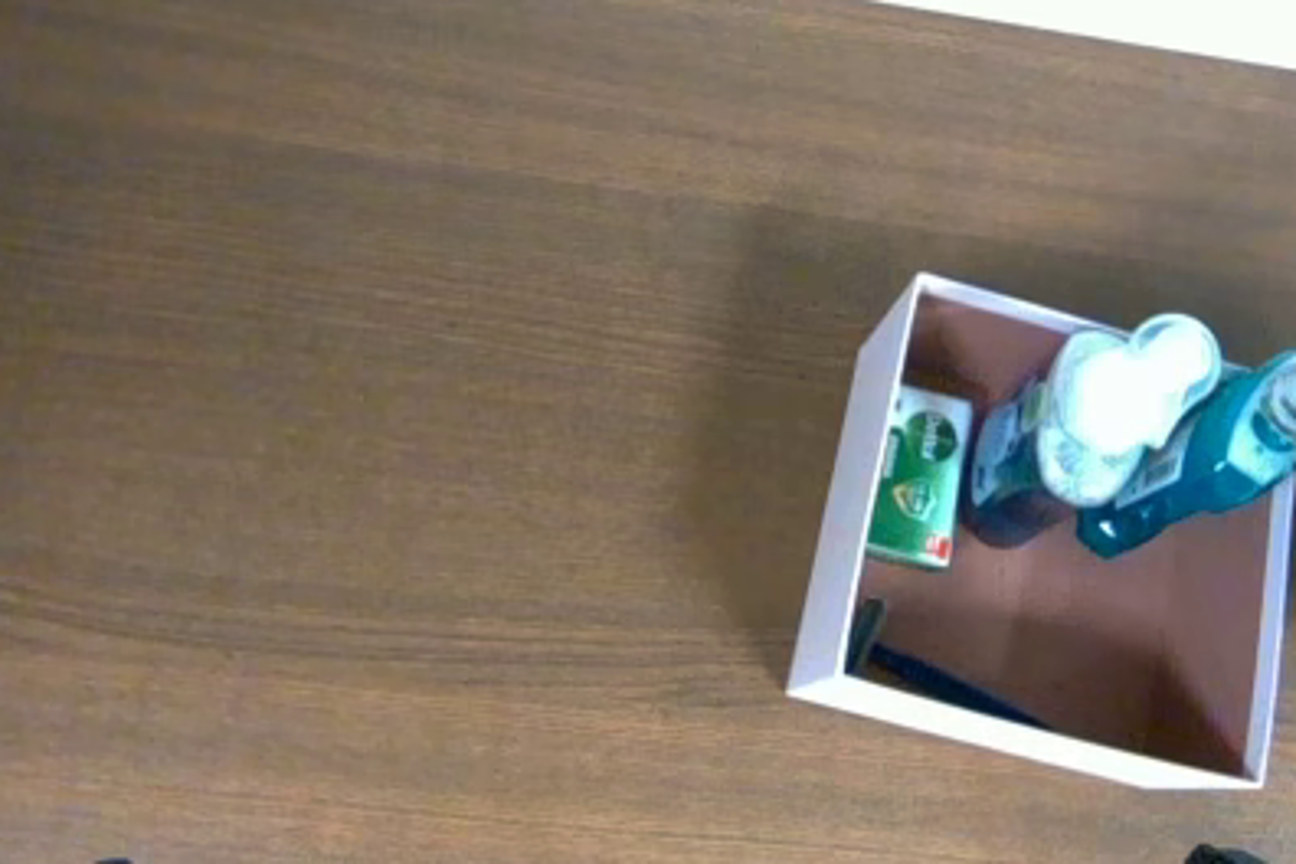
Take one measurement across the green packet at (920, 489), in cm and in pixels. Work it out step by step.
Real size ≈ 8.9 cm
Edges: (907, 560), (938, 393)
Size in the image = √((938 − 907)² + (560 − 393)²) = 170 px
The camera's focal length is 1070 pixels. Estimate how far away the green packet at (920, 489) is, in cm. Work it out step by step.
Distance = focal length × real size / size in the image = 1070 × 8.9 / 170 = 56.0 cm
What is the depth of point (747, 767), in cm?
51.4
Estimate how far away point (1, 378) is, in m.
0.514
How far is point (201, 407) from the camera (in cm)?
52.3
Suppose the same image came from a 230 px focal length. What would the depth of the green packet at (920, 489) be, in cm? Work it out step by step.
Distance = focal length × real size / size in the image = 230 × 8.9 / 170 = 12.0 cm
